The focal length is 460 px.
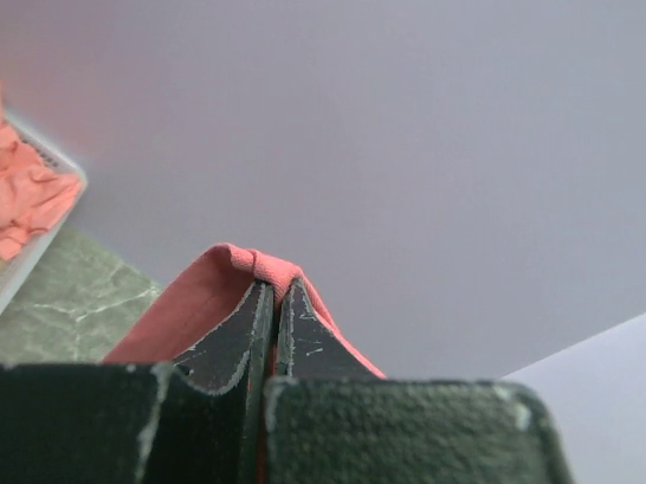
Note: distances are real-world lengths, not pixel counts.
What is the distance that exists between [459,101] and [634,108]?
0.248 metres

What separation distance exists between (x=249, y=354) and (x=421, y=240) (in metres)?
0.754

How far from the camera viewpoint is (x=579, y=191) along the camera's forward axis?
29.69 inches

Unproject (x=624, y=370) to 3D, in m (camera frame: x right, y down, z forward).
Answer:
(0.580, 0.249, 0.918)

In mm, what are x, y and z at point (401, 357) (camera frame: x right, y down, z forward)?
(171, 253, 1025)

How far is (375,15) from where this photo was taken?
0.581 metres

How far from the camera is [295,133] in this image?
68.3 cm

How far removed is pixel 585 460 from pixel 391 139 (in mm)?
701

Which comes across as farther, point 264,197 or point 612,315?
point 612,315

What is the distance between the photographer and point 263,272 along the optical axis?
130mm

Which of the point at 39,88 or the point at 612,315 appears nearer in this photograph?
the point at 39,88

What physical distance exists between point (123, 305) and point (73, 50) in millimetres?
404

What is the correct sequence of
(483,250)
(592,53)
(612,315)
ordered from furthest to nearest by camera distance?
(612,315)
(483,250)
(592,53)

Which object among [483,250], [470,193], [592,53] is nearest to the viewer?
[592,53]

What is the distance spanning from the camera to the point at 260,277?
0.130 m

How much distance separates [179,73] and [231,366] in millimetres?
629

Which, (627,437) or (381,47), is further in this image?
(627,437)

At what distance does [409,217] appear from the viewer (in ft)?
2.570

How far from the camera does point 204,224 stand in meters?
0.786

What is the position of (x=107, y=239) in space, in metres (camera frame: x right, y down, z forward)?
(-0.384, -0.004, 0.803)

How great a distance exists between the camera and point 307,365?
0.080m

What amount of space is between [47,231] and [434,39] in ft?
1.880

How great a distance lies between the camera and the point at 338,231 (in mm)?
800
